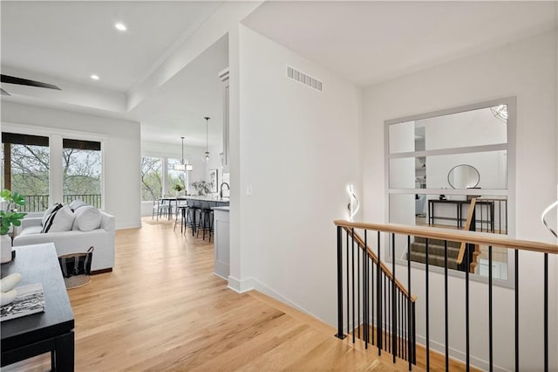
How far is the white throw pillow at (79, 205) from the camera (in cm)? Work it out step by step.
Edge pixels: (70, 209), (85, 202)
True size ~ 29.1 cm
Apparent size = sqrt((85 - 70)**2 + (209 - 202)**2) = 17 px
Focal length ~ 270 px
Depth = focal length * true size / apparent size = 270 * 29.1 / 17 = 462.2 cm
